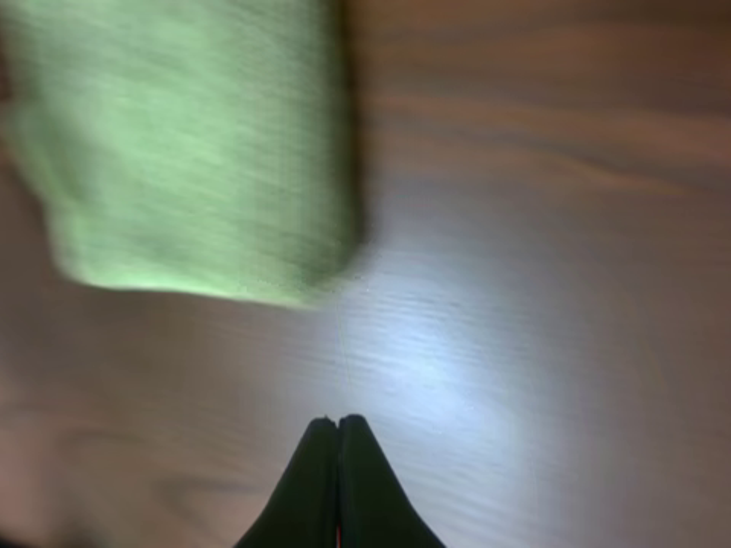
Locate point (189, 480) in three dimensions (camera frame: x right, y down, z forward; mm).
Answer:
(-117, 137, 320)

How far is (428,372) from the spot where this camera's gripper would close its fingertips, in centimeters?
13.0

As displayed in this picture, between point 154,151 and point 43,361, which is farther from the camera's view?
point 43,361

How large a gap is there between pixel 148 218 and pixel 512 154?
15.4cm

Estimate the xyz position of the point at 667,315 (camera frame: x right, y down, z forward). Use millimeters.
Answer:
(103, 14, 175)

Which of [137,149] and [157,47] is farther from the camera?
[137,149]

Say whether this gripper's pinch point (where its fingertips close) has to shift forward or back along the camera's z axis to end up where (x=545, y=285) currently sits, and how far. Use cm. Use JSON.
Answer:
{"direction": "forward", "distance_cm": 9.3}

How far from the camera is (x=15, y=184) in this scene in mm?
297

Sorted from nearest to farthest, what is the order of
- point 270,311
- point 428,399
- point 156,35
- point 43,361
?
point 156,35
point 428,399
point 270,311
point 43,361

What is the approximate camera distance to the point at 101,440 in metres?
0.350

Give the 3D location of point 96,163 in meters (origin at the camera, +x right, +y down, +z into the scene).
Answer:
(-0.121, -0.050, 0.213)

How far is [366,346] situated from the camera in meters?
0.228

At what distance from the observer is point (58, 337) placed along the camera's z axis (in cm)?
33.0

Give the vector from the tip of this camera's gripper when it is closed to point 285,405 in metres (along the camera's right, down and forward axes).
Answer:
(-0.036, 0.036, 0.166)

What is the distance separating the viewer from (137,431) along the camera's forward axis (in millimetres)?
326

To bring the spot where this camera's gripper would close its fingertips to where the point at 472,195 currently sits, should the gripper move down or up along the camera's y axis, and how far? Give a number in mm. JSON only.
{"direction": "up", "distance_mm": 64}

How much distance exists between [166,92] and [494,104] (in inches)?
4.86

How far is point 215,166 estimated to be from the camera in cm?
19.3

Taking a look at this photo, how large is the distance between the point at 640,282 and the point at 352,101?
123mm

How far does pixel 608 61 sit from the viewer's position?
0.159m

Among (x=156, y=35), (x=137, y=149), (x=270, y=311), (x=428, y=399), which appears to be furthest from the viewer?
(x=270, y=311)

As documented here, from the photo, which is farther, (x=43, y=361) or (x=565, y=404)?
(x=43, y=361)

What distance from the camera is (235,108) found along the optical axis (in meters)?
0.182

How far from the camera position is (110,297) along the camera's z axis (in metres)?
0.292

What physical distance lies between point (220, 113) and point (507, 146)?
0.107 m

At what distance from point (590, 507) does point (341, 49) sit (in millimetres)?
210

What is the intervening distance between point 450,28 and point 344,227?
8.3 centimetres
